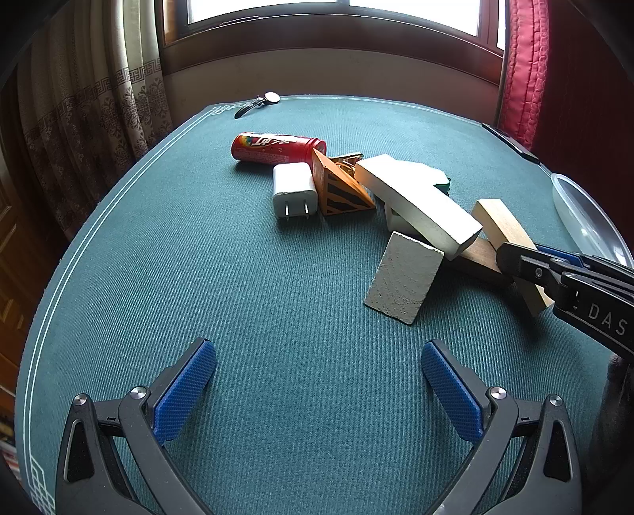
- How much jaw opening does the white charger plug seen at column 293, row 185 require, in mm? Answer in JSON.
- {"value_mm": 28}
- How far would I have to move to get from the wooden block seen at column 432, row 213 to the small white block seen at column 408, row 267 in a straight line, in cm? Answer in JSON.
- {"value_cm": 3.5}
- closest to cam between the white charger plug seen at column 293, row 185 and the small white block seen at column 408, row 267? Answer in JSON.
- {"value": "small white block"}
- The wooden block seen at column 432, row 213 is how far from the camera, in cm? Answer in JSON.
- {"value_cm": 12.3}
